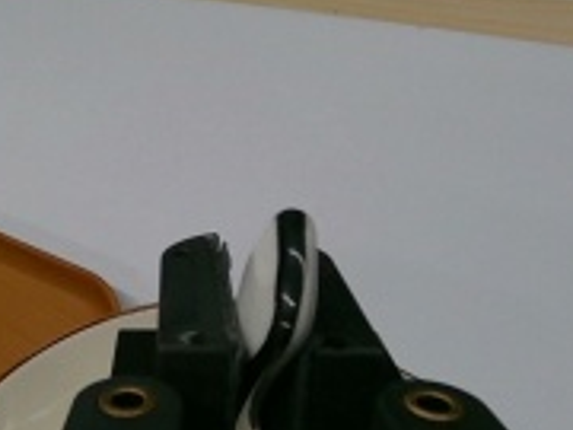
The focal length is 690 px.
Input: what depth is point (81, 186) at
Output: 32.3 cm
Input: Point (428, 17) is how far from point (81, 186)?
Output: 22.4 cm
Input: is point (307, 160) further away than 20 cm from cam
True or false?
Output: True
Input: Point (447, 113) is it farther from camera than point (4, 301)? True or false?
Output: True
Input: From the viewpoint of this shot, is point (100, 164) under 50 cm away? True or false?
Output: True
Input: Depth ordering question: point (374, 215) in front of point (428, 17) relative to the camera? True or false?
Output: True
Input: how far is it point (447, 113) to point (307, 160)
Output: 7.0 cm
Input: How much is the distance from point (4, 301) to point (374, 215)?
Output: 15.5 cm
